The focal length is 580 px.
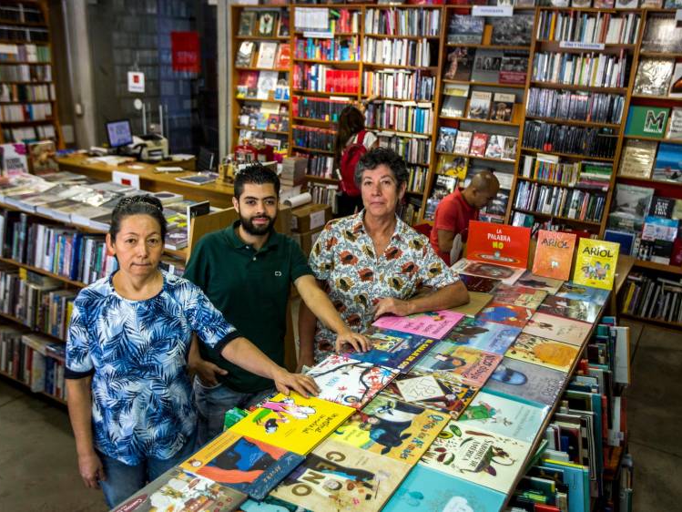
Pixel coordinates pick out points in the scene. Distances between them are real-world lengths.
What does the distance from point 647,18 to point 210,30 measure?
5389mm

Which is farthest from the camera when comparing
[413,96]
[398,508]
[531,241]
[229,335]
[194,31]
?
[194,31]

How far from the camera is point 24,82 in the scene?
8219 millimetres

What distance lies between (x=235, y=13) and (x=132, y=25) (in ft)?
6.87

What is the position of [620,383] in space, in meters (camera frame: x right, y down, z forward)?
(1.22, 0.55, 2.53)

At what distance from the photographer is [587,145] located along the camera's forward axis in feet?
18.5

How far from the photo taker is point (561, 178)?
582 centimetres

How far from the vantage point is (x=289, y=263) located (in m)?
2.47

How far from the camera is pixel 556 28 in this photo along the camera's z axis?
219 inches

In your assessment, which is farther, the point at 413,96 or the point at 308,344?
the point at 413,96

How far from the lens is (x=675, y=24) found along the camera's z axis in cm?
511

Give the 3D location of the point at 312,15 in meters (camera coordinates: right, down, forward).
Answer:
(-0.33, -2.83, 6.81)

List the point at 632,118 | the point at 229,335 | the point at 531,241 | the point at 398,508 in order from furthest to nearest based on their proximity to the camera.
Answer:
the point at 632,118, the point at 531,241, the point at 229,335, the point at 398,508

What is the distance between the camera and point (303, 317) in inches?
98.0

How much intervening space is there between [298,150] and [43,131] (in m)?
4.09

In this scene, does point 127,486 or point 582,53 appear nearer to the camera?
point 127,486

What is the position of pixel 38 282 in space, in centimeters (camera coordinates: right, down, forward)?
(-206, 18, 396)

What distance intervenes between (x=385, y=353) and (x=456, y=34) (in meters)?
5.00

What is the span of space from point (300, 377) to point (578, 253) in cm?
166

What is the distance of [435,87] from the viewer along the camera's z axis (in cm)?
632

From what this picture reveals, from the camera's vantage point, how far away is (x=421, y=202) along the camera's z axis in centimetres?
680

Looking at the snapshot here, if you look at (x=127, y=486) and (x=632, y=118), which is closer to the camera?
(x=127, y=486)

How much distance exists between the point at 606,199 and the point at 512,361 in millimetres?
4239
